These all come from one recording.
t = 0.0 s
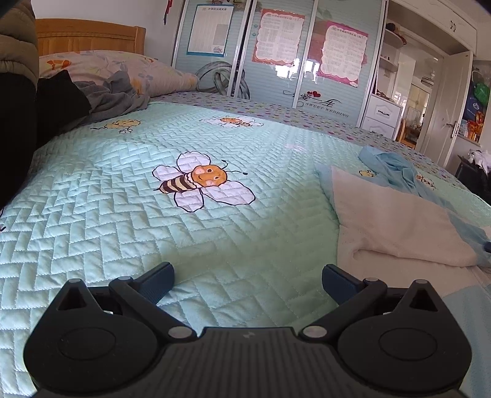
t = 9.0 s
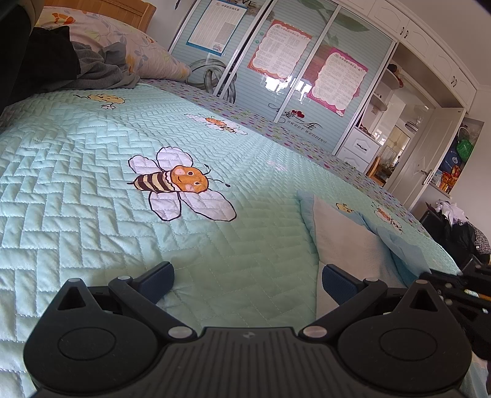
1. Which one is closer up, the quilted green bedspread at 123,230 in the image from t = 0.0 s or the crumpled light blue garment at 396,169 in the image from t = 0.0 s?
Measured from the camera, the closer of the quilted green bedspread at 123,230 in the image from t = 0.0 s and the crumpled light blue garment at 396,169 in the image from t = 0.0 s is the quilted green bedspread.
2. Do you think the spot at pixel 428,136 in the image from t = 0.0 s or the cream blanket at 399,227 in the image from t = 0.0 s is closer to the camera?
In the depth comparison of the spot at pixel 428,136 in the image from t = 0.0 s and the cream blanket at 399,227 in the image from t = 0.0 s, the closer one is the cream blanket at 399,227 in the image from t = 0.0 s.
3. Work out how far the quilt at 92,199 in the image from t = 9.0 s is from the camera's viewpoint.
The camera sees the quilt at 92,199 in the image from t = 9.0 s at a depth of 0.156 m.
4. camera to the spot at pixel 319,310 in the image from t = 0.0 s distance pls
The z-distance from the camera to the spot at pixel 319,310 in the image from t = 0.0 s is 0.143 m.
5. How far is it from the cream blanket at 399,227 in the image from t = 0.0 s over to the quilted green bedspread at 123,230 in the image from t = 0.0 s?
The distance from the cream blanket at 399,227 in the image from t = 0.0 s to the quilted green bedspread at 123,230 in the image from t = 0.0 s is 0.304 m.
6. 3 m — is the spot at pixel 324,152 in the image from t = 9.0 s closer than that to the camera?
yes
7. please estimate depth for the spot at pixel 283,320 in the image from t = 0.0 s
The spot at pixel 283,320 in the image from t = 0.0 s is at a depth of 0.133 m.
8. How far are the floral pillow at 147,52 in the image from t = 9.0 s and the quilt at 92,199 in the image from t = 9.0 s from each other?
distance from the floral pillow at 147,52 in the image from t = 9.0 s to the quilt at 92,199 in the image from t = 9.0 s is roughly 1.068 m
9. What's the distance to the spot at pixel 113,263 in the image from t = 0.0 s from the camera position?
The range from the camera to the spot at pixel 113,263 in the image from t = 0.0 s is 0.144 m.
